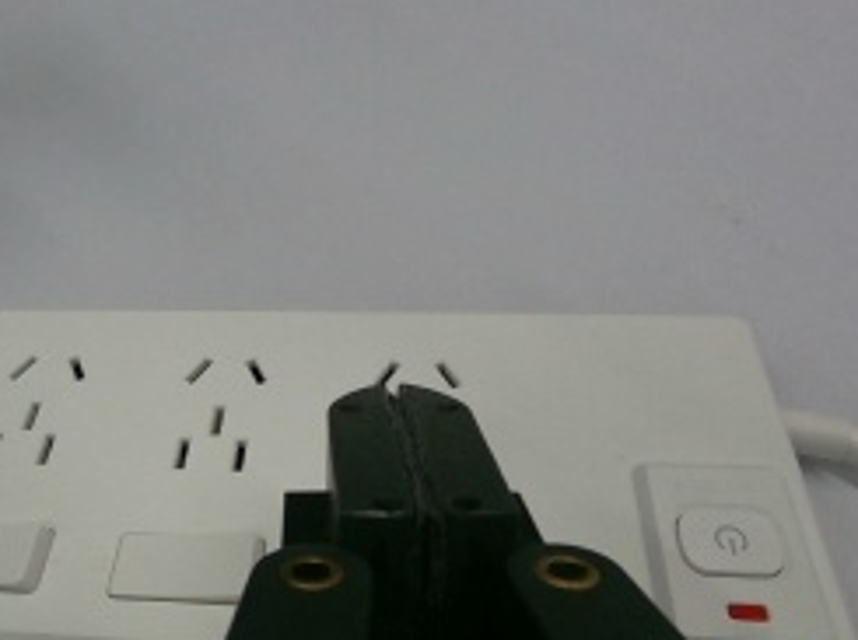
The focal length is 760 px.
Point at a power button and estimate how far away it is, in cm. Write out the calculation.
Position in the image: (730, 543)
Opposite edges: (681, 542), (779, 542)
Span in pixels = 779 − 681 = 98 px
True span ≈ 1.7 cm
Distance from the camera = focal length × true span / span in pixels = 760 × 1.7 / 98 = 13.2 cm
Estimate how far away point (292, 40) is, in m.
0.32
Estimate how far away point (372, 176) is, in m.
0.26
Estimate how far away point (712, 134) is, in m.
0.26
